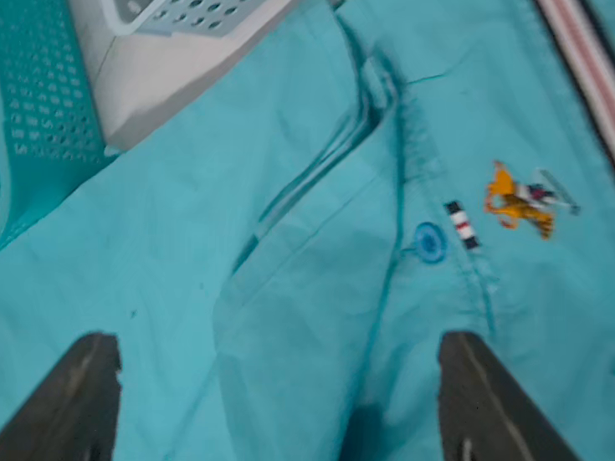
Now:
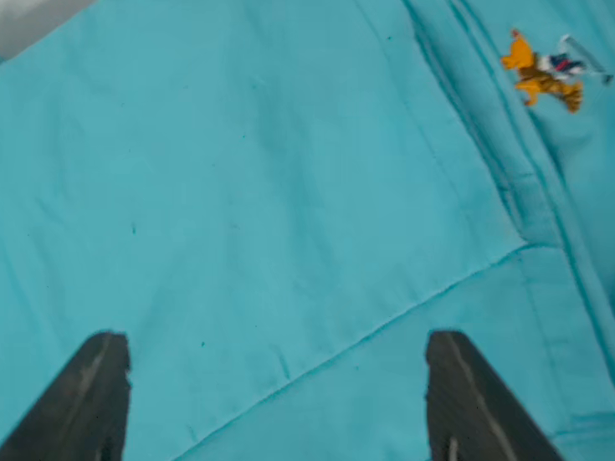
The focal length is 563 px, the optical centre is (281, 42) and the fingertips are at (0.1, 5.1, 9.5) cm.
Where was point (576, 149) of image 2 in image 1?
[547, 271]
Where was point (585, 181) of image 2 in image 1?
[555, 302]
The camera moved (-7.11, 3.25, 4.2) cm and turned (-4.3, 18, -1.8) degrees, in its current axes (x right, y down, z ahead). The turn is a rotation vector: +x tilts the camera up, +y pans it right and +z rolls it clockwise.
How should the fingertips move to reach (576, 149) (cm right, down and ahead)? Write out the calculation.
Same point in image 1: (547, 271)
Lens distortion: small
Corrected for the turn = (547, 271) rotated by (4.3, -18, 1.8) degrees = (343, 210)
Disparity in x = 343 - 576 = -233 px
Pixels from centre = 343 - 281 = 62 px
Depth = (focal length * move right - pixels from centre * move ahead) / disparity = (563 * (-7.11) - 62 * 4.2) / (-233) = (-4002.93 - 260.4) / (-233) = -4263.33 / (-233) = 18.3 cm
Right of the camera ~ 9.6 cm
Down from the camera ~ 3.3 cm
From the fingertips = (right, down, depth) - fingertips = (9.6, 3.3, 18.3) - (0.1, 5.1, 9.5) = (9.5, -1.8, 8.8) cm
Would the fingertips close on that exact spot? no
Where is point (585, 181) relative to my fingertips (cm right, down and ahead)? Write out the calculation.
Same point in image 1: (555, 302)
Lens distortion: small
Corrected for the turn = (555, 302) rotated by (4.3, -18, 1.8) degrees = (348, 237)
Disparity in x = 348 - 585 = -237 px
Pixels from centre = 348 - 281 = 67 px
Depth = (focal length * move right - pixels from centre * move ahead) / disparity = (563 * (-7.11) - 67 * 4.2) / (-237) = (-4002.93 - 281.4) / (-237) = -4284.33 / (-237) = 18.1 cm
Right of the camera ~ 9.8 cm
Down from the camera ~ 4.2 cm
From the fingertips = (right, down, depth) - fingertips = (9.8, 4.2, 18.1) - (0.1, 5.1, 9.5) = (9.7, -0.9, 8.6) cm
Would the fingertips close on that exact spot? no
